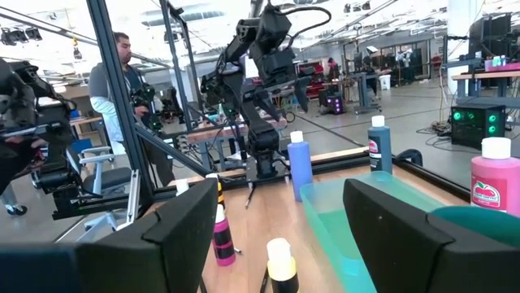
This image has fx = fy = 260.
TCP advance needed to reach the pink bottle at <496, 168>:
7.9 in.
TCP lateral offset to the pink bottle at <496, 168>:
Right by 11.3 in.
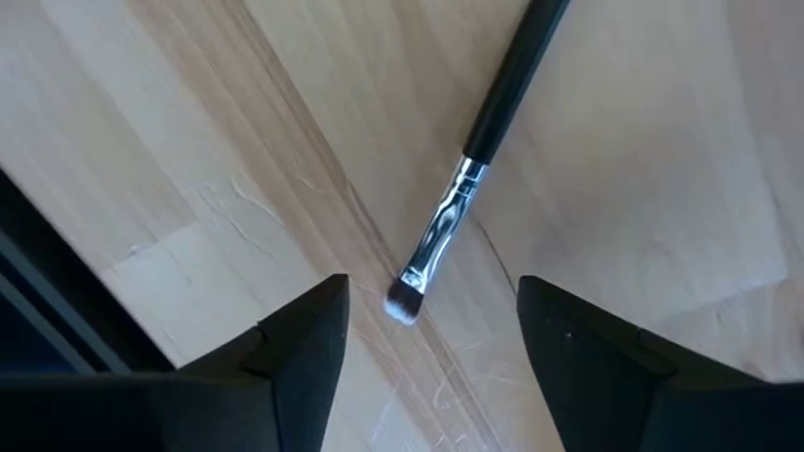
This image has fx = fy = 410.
TCP lateral offset to the dark-handled brush:
Right by 0.7 in.
